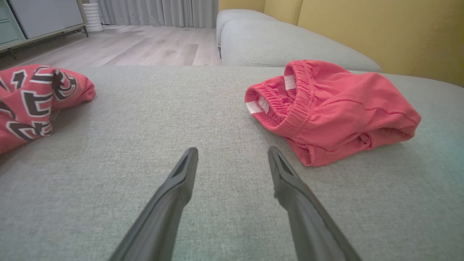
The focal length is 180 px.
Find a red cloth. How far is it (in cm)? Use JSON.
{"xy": [339, 111], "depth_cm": 14.6}
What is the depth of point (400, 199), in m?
0.15
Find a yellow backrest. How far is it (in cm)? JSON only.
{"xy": [282, 9], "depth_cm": 169.0}
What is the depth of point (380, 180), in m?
0.16
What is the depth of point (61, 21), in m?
1.77
